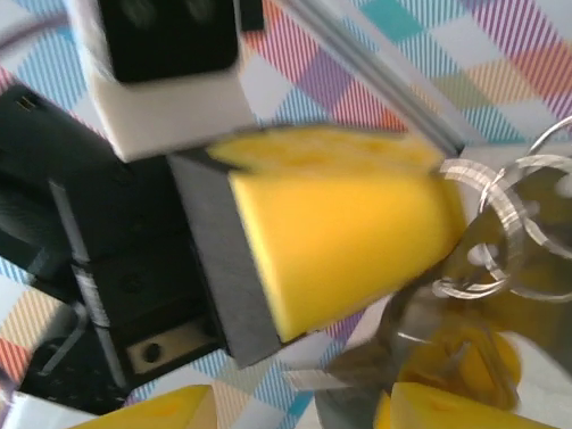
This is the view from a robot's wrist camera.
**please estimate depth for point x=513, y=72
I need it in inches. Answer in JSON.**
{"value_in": 25.5}

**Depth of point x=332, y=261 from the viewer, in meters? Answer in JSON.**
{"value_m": 0.082}

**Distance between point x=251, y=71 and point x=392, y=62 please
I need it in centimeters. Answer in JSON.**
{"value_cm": 25.4}

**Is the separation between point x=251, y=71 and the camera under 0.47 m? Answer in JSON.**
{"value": false}

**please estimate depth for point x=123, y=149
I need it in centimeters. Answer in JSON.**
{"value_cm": 14.1}

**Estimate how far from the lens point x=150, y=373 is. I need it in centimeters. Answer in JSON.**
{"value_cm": 13.3}

